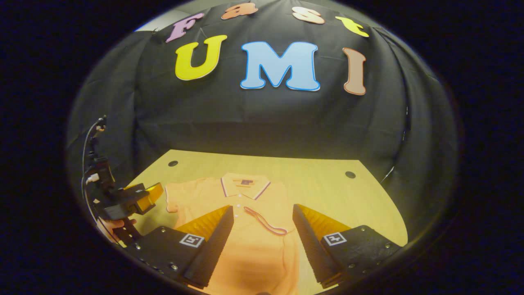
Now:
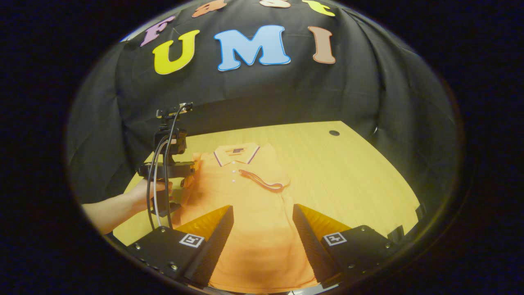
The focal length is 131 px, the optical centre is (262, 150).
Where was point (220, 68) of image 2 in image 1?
[243, 85]
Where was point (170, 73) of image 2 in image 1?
[189, 79]
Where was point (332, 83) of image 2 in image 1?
[358, 118]
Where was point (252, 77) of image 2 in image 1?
[276, 101]
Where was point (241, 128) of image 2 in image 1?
[255, 155]
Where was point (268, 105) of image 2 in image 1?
[288, 135]
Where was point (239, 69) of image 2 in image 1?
[263, 89]
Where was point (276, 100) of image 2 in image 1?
[297, 131]
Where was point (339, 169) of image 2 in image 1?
[346, 218]
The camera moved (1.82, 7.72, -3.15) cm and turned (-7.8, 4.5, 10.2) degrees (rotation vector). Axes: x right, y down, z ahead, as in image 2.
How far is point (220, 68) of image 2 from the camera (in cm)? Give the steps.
Match in image 1: (243, 85)
Lens distortion: too large to triangulate
Estimated depth ≈ 48.2 cm
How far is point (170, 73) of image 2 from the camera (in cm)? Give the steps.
Match in image 1: (189, 79)
Lens distortion: too large to triangulate
Estimated depth ≈ 43.5 cm
